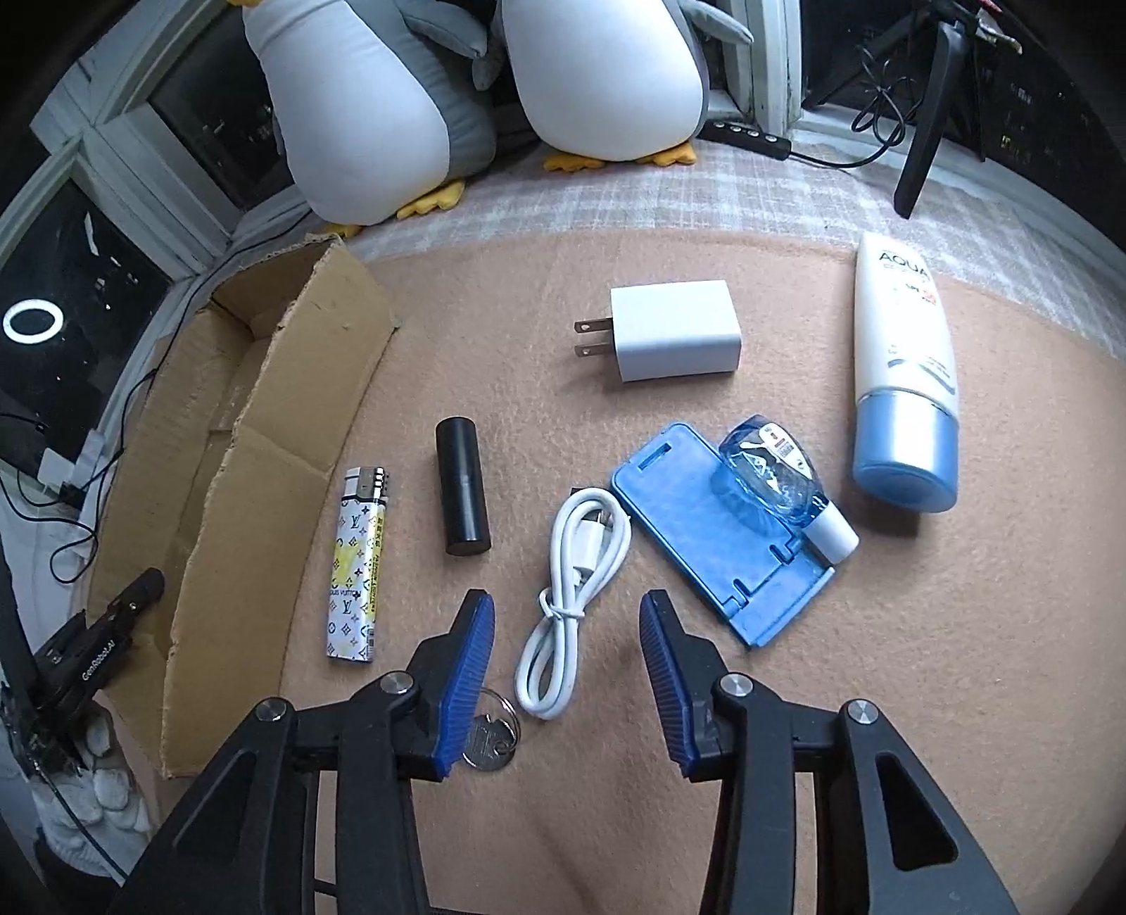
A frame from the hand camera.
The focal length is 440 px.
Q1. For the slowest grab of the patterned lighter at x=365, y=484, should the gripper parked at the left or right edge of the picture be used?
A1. right

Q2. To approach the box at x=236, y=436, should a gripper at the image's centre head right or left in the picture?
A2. left

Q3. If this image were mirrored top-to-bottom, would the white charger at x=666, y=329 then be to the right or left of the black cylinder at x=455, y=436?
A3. right

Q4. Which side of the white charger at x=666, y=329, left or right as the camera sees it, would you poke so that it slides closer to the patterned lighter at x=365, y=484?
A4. right

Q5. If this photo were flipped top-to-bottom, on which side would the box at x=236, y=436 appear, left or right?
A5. left

